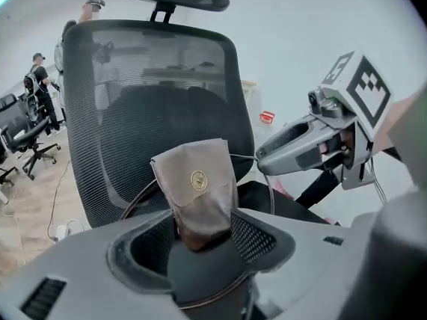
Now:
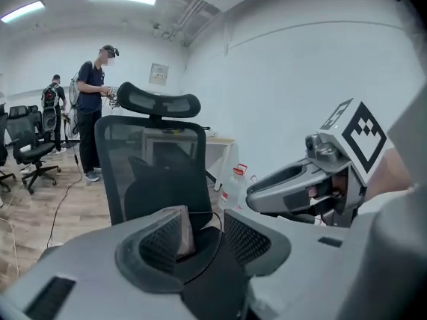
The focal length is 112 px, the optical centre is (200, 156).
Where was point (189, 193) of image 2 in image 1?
[223, 124]
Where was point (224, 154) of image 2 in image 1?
hidden
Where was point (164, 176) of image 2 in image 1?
[180, 91]
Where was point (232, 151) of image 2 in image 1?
[254, 97]
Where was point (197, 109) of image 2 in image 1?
[222, 4]
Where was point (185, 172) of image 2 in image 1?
[213, 89]
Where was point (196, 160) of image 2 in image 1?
[227, 76]
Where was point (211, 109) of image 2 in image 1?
hidden
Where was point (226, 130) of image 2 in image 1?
[244, 74]
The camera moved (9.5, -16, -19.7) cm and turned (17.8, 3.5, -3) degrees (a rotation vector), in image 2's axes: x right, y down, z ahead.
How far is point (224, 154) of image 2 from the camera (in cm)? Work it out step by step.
In image 1: hidden, so can't triangulate
Depth ≈ 137.8 cm
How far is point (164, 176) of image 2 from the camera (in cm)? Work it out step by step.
In image 1: (180, 91)
Lens distortion: too large to triangulate
Depth ≈ 46.0 cm
